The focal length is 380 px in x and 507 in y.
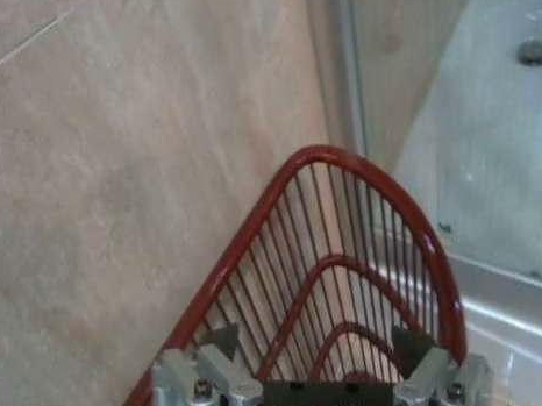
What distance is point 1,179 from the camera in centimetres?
21.0

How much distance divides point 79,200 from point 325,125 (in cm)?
25.9

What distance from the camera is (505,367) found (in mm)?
453

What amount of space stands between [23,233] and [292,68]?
0.802ft

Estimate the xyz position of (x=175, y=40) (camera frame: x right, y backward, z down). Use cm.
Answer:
(-6.7, -27.4, -8.6)

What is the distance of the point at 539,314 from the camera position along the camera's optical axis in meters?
0.41

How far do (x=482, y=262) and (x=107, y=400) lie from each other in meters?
0.42

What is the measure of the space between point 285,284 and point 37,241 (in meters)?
0.23

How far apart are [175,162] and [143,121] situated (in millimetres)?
34

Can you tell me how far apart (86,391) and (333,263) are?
0.25 m

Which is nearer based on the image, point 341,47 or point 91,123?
point 91,123

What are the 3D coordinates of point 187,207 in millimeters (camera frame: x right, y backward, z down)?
(-65, -305, 3)

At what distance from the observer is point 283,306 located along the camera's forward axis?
15.93 inches

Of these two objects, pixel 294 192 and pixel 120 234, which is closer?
pixel 120 234

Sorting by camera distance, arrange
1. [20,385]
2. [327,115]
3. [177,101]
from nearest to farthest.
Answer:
[20,385] → [177,101] → [327,115]

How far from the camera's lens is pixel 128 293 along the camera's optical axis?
0.906 ft

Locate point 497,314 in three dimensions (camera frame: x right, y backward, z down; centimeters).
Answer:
(27.4, -43.3, 10.1)

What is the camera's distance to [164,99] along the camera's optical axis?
0.902ft

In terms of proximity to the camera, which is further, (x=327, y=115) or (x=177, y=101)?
(x=327, y=115)

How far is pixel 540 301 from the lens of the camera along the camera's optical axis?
1.330 ft

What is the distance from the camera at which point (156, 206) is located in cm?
28.3

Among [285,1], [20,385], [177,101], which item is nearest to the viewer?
[20,385]

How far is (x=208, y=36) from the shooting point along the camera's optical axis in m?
0.29
